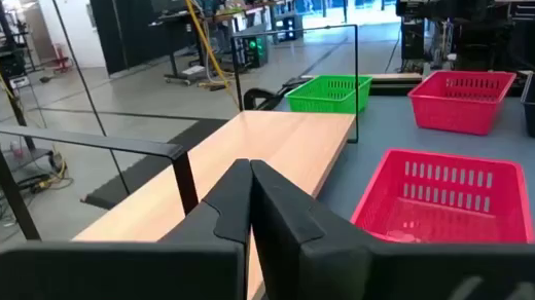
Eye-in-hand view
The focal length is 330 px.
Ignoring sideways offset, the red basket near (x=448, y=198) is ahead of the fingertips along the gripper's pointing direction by 0.204 metres.
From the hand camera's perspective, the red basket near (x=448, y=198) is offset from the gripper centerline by 0.143 metres down.
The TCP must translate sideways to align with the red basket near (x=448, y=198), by 0.232 metres right.
